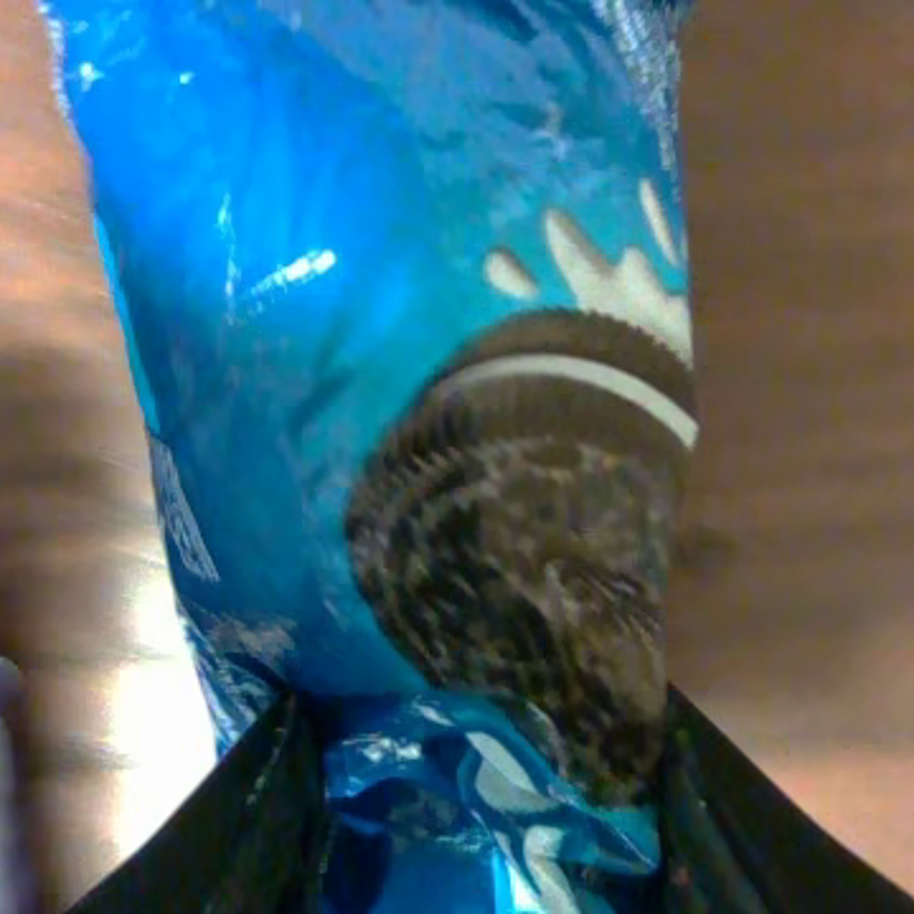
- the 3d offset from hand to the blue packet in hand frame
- Left by 0.5 centimeters; up by 6.5 centimeters; back by 0.7 centimeters
